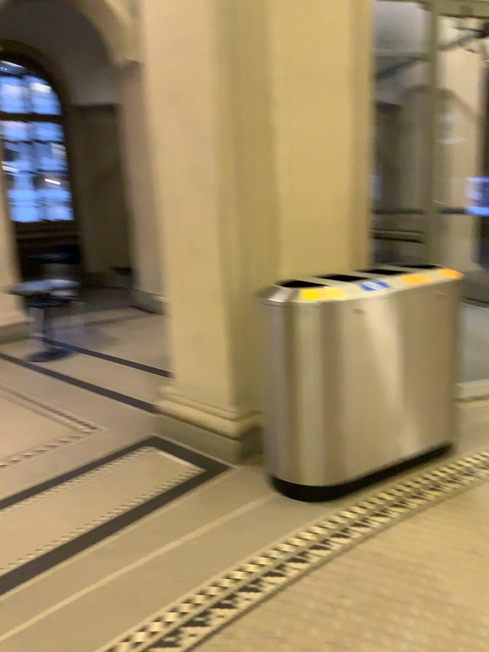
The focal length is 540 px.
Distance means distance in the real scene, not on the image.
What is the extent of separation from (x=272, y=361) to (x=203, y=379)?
762 millimetres

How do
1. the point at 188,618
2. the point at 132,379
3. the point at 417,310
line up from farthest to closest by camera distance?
1. the point at 132,379
2. the point at 417,310
3. the point at 188,618

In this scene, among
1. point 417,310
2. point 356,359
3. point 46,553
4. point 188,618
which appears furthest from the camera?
point 417,310

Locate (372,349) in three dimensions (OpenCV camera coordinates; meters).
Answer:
(0.62, 0.15, 2.62)

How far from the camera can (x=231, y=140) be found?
2.83 meters

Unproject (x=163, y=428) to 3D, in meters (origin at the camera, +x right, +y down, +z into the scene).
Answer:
(-0.50, 0.67, 3.34)

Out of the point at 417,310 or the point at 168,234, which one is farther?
the point at 168,234

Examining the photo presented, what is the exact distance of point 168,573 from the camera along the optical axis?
6.87 ft

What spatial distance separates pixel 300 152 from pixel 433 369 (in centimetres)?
137

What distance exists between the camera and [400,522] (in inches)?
92.4

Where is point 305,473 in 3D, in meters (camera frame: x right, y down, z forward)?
(0.29, 0.73, 2.54)

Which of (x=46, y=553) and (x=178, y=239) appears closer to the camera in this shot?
(x=46, y=553)

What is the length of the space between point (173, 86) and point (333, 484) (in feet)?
7.02

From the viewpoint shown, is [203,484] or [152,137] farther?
[152,137]

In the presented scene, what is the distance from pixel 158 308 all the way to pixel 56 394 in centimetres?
140

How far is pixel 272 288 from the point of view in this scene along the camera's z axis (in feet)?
8.20

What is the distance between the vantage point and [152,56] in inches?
111

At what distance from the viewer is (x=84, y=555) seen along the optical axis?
2225mm

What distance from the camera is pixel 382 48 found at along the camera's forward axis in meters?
3.21

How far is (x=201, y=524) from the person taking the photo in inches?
94.4

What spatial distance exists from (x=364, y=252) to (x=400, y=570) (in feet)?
6.79

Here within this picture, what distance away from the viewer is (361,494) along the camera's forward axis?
2.57m

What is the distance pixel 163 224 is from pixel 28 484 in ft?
5.10
